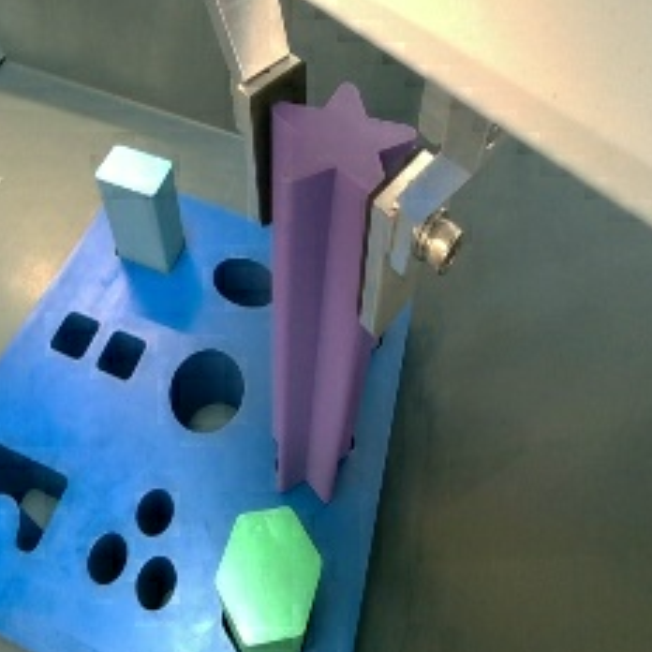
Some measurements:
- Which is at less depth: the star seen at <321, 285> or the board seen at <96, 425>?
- the star
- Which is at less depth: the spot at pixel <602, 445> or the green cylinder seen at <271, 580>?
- the green cylinder seen at <271, 580>
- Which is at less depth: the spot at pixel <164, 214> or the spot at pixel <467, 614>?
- the spot at pixel <467, 614>
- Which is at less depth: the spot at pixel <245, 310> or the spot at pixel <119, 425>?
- the spot at pixel <119, 425>
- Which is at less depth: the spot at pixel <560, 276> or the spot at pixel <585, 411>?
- the spot at pixel <585, 411>
